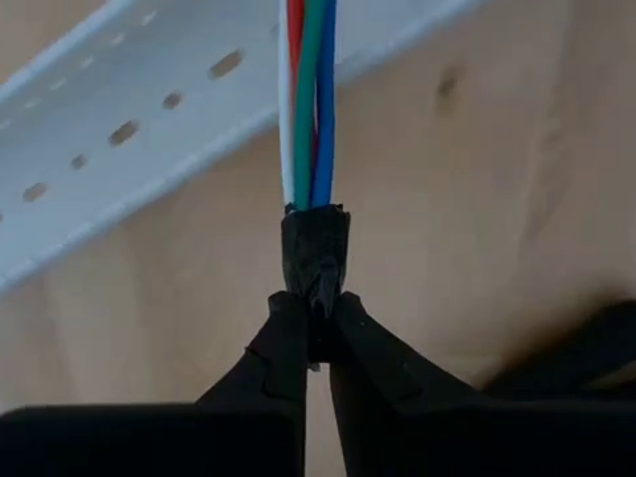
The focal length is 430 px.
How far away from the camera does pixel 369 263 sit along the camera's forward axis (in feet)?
0.610

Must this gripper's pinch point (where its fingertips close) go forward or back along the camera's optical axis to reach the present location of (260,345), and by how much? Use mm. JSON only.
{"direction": "back", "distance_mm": 32}

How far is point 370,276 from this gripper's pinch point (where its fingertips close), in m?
0.081

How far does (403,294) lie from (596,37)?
11.5 centimetres

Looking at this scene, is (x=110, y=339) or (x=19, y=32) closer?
(x=19, y=32)

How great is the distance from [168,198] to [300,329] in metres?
0.115

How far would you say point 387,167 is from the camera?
17.2cm

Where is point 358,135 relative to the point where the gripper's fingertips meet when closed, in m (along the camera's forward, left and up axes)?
(0.056, -0.014, 0.059)

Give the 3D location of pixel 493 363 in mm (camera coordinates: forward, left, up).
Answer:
(202, -80, -57)

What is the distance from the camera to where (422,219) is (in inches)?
7.08

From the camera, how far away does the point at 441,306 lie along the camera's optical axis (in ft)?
0.627

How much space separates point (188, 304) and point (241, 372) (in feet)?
0.446

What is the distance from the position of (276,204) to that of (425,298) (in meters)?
0.076

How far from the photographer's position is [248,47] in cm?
15.5

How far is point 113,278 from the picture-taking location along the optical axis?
0.189 m

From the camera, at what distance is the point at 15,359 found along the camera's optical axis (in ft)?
0.668

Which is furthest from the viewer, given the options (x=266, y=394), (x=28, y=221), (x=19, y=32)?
(x=28, y=221)

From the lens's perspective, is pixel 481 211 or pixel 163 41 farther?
pixel 481 211

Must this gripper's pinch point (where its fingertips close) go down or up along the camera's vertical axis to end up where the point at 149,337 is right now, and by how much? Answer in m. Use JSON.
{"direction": "down", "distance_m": 0.027}

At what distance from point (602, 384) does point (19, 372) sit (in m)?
0.272

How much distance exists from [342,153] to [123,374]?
0.498 feet

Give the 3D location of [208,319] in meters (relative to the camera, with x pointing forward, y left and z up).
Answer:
(0.196, 0.051, -0.038)

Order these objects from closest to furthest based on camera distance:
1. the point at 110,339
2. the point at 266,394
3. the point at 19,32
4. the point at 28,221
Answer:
1. the point at 266,394
2. the point at 19,32
3. the point at 28,221
4. the point at 110,339

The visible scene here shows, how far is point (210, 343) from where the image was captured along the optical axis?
201 millimetres

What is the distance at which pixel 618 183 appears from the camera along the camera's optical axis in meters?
0.170

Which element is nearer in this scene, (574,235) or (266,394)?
(266,394)

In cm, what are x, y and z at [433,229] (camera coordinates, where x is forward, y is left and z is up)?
(18.1, -4.7, 0.3)
